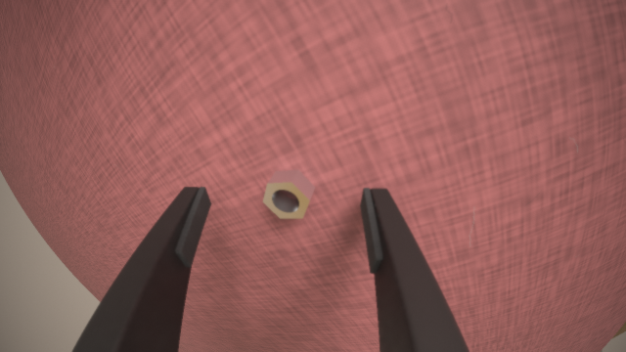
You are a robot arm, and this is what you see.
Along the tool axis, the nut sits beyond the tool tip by 0.7 cm.
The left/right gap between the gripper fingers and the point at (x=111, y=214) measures 14.1 cm to the left.
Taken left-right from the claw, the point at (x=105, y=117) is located 9.9 cm to the left.
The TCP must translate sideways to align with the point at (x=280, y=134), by 0.1 cm to the left.
